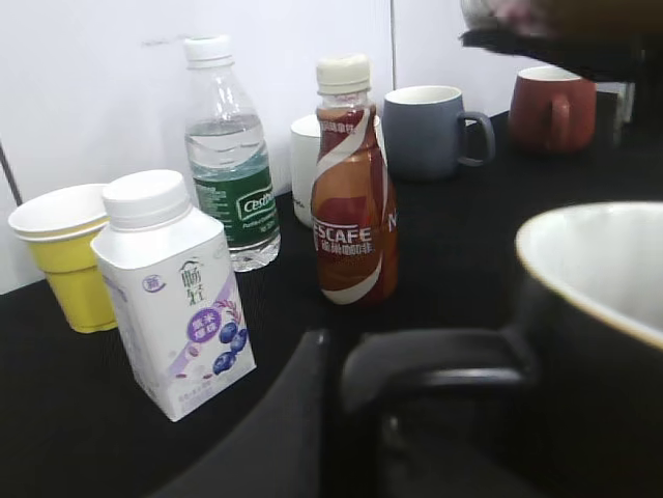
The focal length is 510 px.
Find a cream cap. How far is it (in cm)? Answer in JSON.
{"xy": [344, 75], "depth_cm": 28.8}
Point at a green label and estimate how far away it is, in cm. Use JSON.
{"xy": [240, 208], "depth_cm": 37.4}
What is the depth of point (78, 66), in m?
0.387
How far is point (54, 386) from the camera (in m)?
0.295
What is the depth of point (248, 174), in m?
0.370
